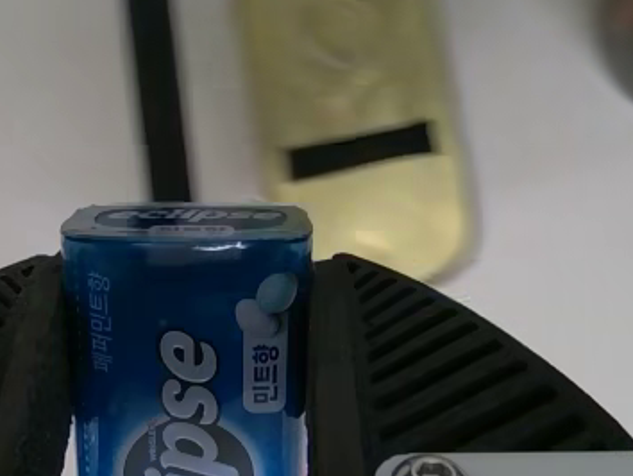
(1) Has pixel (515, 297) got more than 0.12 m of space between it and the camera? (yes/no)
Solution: yes
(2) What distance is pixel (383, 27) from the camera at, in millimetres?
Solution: That's 192 mm.
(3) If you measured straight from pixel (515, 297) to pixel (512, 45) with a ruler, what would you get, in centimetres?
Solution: Best guess: 8.5 cm.
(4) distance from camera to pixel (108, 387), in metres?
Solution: I'd say 0.106 m.
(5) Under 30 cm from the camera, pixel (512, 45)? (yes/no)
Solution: yes
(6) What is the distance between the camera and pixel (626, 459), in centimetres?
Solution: About 6.9 cm from the camera.
